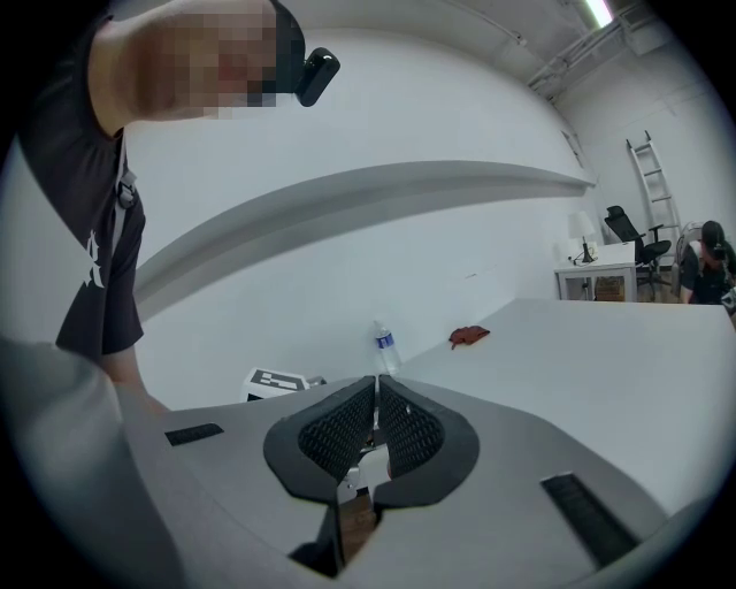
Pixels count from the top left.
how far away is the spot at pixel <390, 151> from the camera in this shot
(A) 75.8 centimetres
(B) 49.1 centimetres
B
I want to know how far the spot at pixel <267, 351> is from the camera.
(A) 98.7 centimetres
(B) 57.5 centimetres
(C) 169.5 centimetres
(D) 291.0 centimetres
B
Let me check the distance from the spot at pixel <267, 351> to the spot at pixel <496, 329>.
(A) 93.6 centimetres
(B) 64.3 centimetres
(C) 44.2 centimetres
A
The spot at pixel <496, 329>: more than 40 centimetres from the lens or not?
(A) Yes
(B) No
A
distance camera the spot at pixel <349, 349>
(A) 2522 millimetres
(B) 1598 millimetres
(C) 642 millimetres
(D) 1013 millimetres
C
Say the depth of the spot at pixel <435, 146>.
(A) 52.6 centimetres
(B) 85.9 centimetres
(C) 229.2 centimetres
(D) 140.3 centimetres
A
